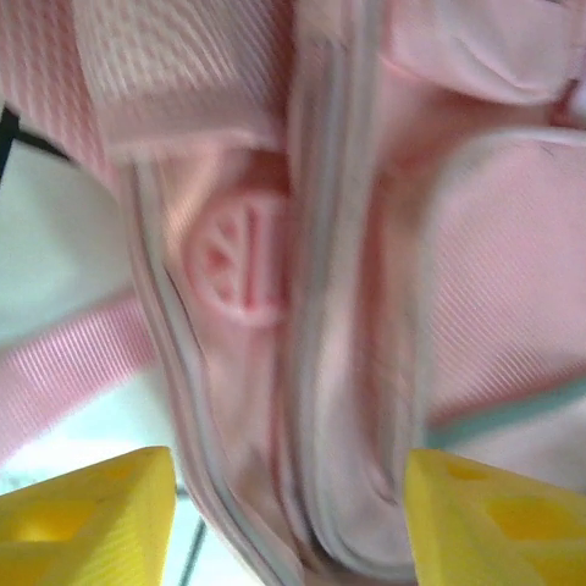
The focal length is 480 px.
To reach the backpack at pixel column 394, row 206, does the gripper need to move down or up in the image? up
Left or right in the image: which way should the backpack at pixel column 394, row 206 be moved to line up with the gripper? left
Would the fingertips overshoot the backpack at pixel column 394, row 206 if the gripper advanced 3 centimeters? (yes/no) no
